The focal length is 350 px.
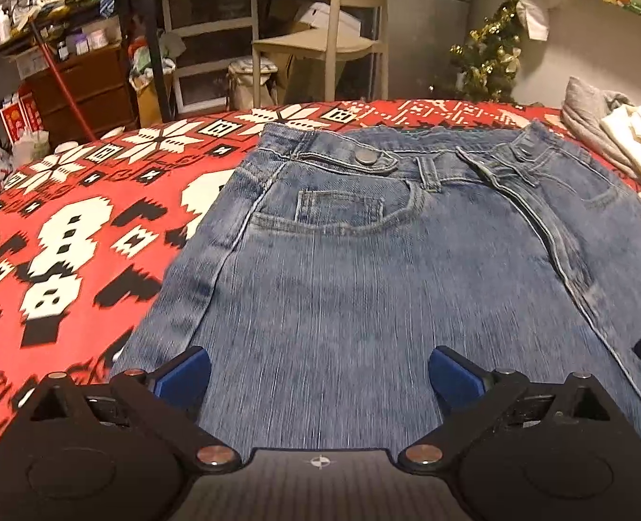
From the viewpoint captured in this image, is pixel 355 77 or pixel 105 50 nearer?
pixel 105 50

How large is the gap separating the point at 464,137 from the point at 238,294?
0.275 m

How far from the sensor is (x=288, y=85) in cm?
139.1

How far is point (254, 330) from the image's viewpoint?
6.36 inches

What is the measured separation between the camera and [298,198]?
0.762 ft

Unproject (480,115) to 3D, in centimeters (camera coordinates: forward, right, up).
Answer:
(39.9, 20.7, 19.0)

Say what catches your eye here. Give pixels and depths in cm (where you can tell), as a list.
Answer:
- red patterned blanket [61,233]: 22.1 cm
- beige chair [336,33]

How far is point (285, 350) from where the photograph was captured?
0.154 meters

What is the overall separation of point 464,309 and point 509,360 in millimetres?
36

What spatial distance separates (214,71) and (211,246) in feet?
5.568

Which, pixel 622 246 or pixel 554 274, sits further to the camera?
pixel 622 246

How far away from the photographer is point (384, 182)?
24.6 centimetres

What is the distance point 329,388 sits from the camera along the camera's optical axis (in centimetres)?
14.1

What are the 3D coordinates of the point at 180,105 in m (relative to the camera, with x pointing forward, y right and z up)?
(1.585, -0.716, 0.799)

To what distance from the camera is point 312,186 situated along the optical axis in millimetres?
241

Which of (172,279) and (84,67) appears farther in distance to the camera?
(84,67)

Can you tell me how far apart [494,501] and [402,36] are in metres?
1.734

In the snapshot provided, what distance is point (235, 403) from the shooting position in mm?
136
